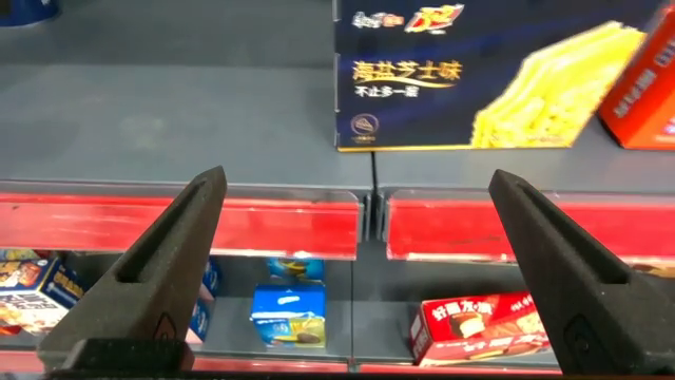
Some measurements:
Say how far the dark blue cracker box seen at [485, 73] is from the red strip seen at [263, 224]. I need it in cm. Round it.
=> 16
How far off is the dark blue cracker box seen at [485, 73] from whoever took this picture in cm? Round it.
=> 19
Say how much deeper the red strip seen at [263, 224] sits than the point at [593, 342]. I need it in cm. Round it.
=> 14
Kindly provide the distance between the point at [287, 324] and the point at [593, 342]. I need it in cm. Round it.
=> 42
